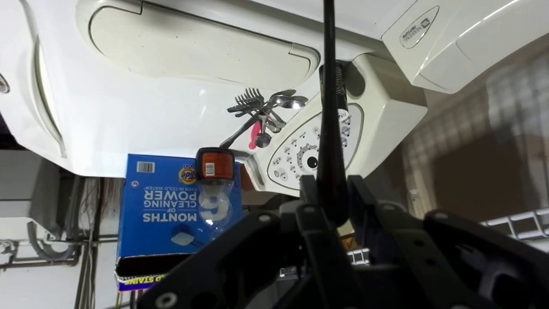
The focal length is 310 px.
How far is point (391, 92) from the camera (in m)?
0.496
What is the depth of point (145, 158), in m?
0.804
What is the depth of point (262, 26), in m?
0.429
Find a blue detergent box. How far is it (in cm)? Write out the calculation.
Position in the image: (164, 231)
Edge pixels: (120, 221), (212, 229)
Apparent size = √((212 - 120)² + (229 - 221)²) = 92 px
True size ≈ 21.3 cm
Distance = focal length · true size / apparent size = 310 · 21.3 / 92 = 71.8 cm
